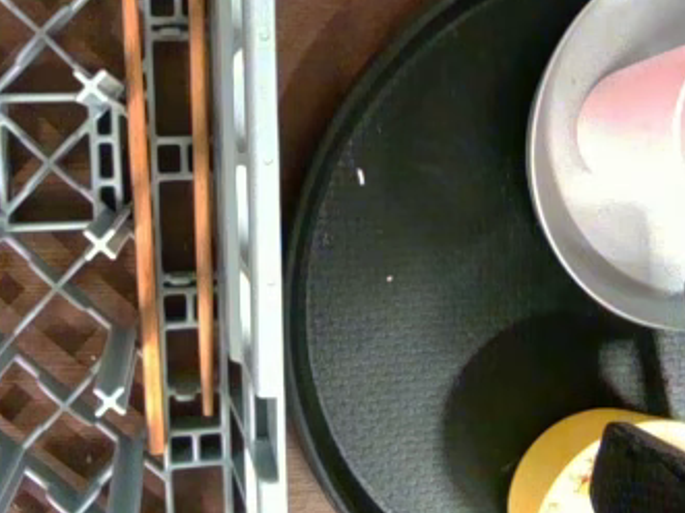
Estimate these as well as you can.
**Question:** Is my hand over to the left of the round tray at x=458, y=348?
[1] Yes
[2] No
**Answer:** [1]

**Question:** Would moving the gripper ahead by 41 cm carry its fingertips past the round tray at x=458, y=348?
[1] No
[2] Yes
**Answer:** [2]

